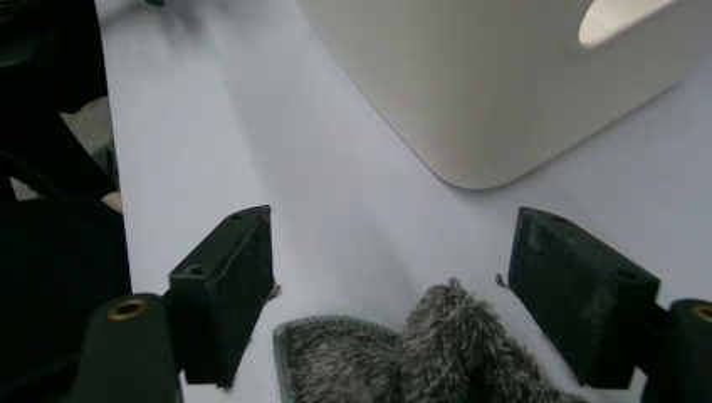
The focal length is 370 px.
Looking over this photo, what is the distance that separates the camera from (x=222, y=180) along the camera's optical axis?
0.261 meters

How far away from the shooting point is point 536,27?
122mm

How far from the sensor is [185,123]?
12.02 inches

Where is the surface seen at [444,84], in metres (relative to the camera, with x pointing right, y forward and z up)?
(0.035, 0.142, 0.046)

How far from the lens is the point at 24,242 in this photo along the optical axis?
31.8cm

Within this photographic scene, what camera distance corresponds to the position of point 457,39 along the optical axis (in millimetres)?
123

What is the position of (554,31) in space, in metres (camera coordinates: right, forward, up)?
(0.069, 0.126, 0.059)

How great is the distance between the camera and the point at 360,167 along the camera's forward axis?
23.6 cm

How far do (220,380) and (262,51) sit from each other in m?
0.318

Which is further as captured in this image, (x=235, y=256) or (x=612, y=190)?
(x=612, y=190)

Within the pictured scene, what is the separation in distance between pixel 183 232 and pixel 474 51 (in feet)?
0.689

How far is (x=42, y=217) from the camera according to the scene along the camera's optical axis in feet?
1.237

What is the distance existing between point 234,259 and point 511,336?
140mm

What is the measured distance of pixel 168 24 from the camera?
405mm

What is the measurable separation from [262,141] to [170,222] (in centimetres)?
8.6

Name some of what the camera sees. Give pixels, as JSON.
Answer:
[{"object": "cloth", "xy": [420, 356]}]

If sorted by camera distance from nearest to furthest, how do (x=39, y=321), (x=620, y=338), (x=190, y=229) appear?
(x=620, y=338)
(x=190, y=229)
(x=39, y=321)

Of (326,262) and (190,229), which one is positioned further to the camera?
(190,229)
